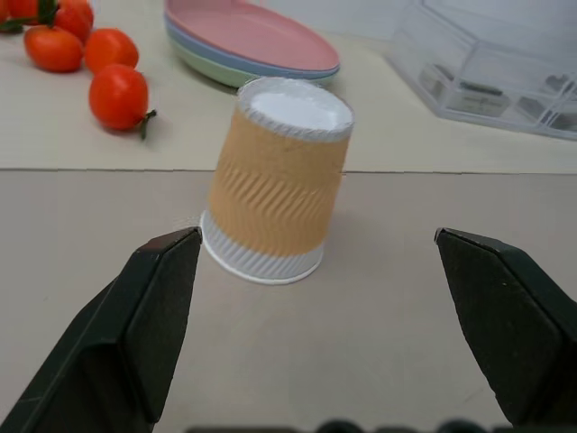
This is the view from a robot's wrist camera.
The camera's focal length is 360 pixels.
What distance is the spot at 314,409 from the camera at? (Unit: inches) 5.8
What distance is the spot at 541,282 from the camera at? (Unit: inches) 2.7
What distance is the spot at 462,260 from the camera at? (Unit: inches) 3.5
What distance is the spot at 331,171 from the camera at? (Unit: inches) 6.7
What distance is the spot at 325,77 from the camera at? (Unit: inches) 14.3
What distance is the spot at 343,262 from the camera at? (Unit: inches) 8.4
